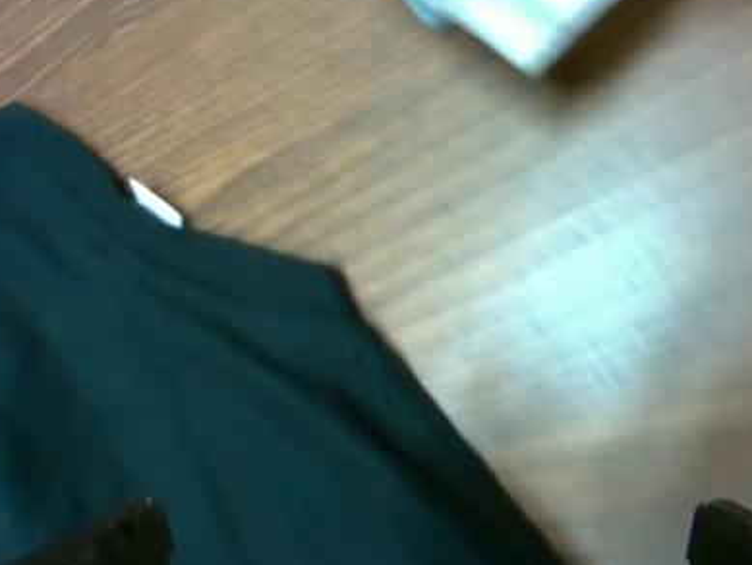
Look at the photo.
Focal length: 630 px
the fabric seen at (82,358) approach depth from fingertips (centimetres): 14.4
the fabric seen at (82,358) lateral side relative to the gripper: left
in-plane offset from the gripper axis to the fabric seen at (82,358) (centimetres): 13.9 left and 5.3 down
